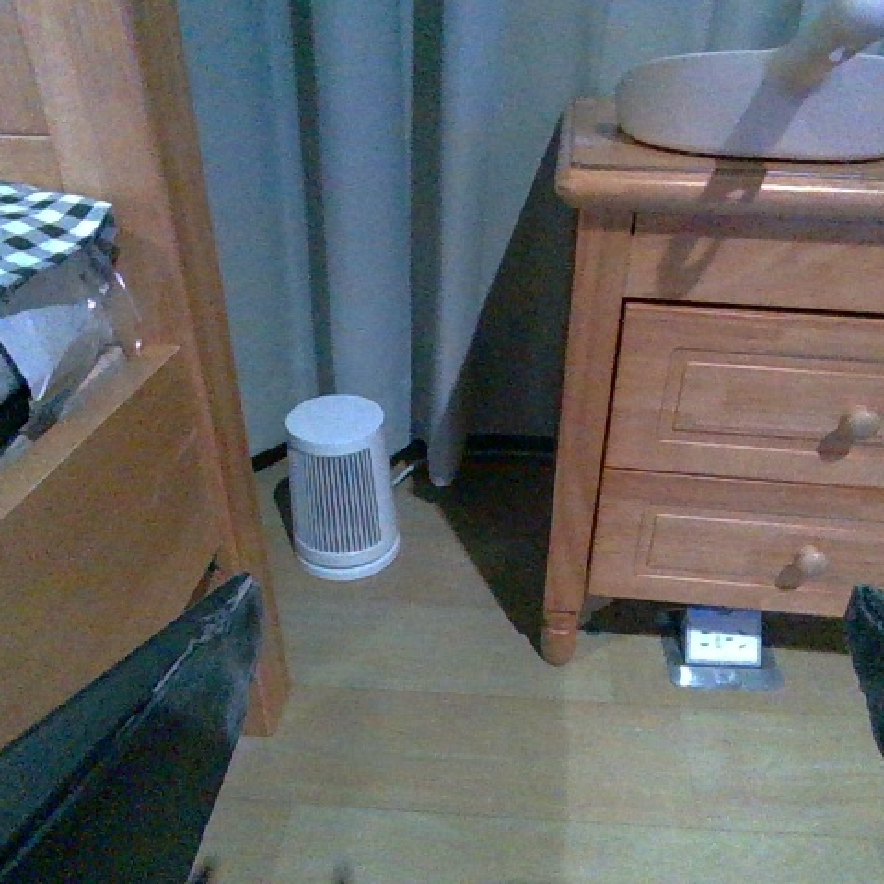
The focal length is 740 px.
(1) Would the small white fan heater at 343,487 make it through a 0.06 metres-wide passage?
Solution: no
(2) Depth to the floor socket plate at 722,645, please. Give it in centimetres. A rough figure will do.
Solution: The depth is 74 centimetres.
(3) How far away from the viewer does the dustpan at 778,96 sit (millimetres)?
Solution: It's 482 millimetres away.
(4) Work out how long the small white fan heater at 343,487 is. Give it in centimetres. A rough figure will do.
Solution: Somewhere around 22 centimetres.
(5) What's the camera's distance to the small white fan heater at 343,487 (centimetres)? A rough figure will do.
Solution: Roughly 83 centimetres.
